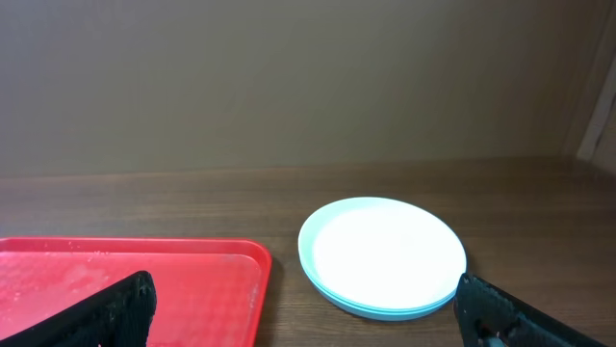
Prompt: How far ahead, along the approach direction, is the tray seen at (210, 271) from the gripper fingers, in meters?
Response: 0.212 m.

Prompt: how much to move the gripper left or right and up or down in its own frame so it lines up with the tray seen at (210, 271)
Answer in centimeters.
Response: Left: 11.3 cm / down: 18.6 cm.

